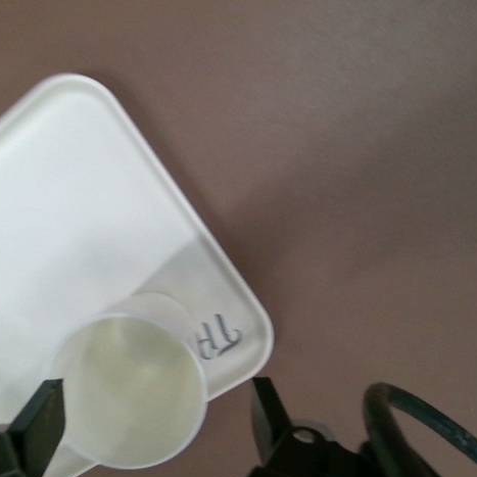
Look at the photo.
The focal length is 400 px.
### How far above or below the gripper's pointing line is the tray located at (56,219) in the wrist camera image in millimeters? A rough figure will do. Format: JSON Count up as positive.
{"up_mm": 67}

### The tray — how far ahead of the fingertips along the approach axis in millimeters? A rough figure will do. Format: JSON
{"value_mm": 99}

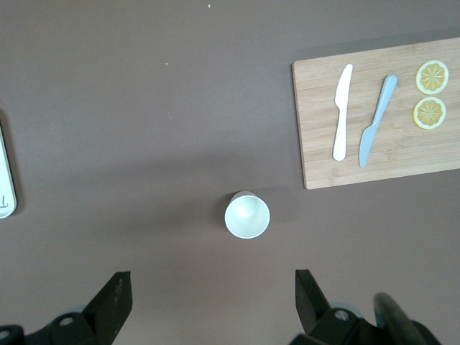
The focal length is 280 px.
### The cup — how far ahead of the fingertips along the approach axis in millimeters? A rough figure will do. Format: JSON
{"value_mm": 359}

